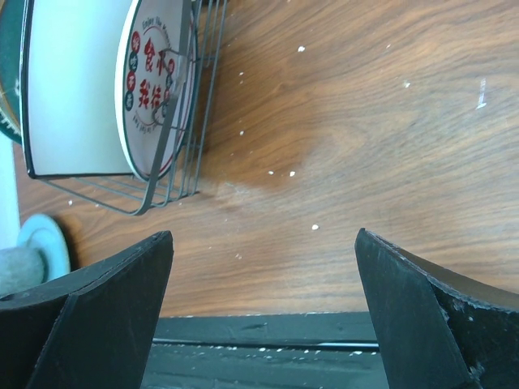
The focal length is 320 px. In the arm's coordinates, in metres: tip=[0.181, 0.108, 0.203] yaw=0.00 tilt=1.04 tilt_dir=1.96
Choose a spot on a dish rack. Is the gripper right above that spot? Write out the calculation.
Dish rack: at (125, 194)
Spot straight below the gripper: (370, 226)
Gap right in the picture ≈ -0.371 m
Gap up in the picture ≈ 0.041 m
Picture right, in the arm's axes = (cos(yaw), sin(yaw)) = (cos(0.00), sin(0.00)) = (1.000, 0.000)
Picture up, in the arm's axes = (-sin(yaw), cos(yaw)) = (0.000, 1.000)
Move = gap right × picture right + gap up × picture up = -0.371 × (1.000, 0.000) + 0.041 × (0.000, 1.000) = (-0.371, 0.041) m
New position = tip + move = (0.181, 0.108) + (-0.371, 0.041) = (-0.190, 0.149) m
Length of the move = √((-0.371)² + 0.041²) = 0.373 m
Lined up (within 0.02 m)? 0.373 ≥ 0.02, so no
